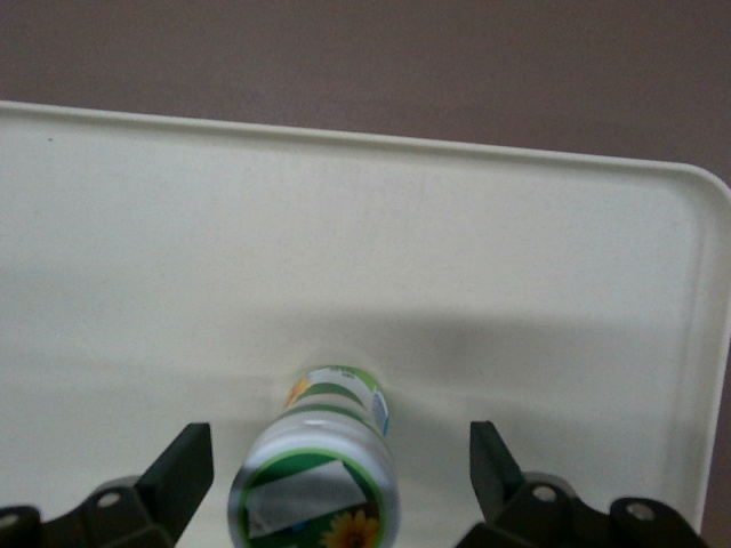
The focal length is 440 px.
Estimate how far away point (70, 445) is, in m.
0.223
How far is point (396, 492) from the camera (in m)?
0.142
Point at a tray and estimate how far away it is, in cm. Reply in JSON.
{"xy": [480, 287], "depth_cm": 21.6}
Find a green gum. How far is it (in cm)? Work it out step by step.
Location: (318, 490)
Endpoints: (247, 456), (390, 456)
Size in the image = 390 - 247 = 143 px
True size ~ 4.6 cm
Depth = focal length * true size / size in the image = 440 * 4.6 / 143 = 14.2 cm
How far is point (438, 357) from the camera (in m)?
0.219
